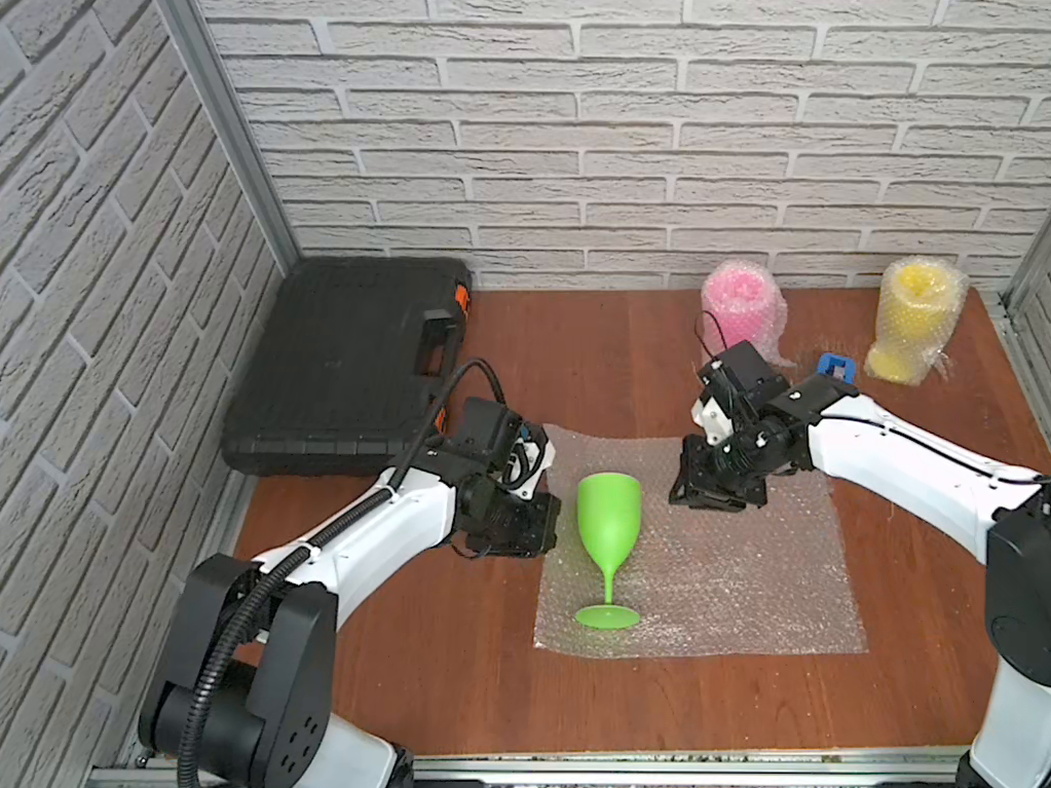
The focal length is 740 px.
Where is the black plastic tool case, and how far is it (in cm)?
(345, 371), 103.0 cm
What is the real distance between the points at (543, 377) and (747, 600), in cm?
43.8
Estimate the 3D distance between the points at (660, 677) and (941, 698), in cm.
31.7
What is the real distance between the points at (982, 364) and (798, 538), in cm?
44.2
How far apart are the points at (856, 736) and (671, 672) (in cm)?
21.1
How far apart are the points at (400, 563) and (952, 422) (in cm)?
82.3
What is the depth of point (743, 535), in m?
0.953
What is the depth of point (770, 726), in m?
0.818
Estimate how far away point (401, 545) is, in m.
0.567
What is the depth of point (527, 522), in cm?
79.1
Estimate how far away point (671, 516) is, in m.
0.969
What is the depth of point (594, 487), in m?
0.938
